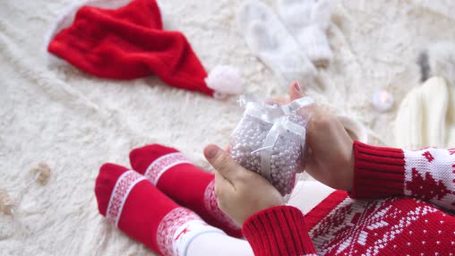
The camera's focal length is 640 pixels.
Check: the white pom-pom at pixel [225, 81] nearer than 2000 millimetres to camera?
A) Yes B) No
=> A) Yes
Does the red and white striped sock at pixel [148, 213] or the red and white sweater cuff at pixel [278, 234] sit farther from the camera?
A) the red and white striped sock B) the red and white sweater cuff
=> A) the red and white striped sock
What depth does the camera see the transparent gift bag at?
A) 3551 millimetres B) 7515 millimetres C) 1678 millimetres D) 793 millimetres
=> D) 793 millimetres
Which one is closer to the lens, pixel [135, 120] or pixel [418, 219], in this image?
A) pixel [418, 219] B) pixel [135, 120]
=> A) pixel [418, 219]
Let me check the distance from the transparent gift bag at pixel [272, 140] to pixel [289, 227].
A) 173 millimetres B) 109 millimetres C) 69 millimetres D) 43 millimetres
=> B) 109 millimetres
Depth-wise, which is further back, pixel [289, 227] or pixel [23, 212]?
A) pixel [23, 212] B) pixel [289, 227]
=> A) pixel [23, 212]
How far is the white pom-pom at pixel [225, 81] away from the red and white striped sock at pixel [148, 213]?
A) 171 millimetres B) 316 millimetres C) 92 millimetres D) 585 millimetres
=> B) 316 millimetres
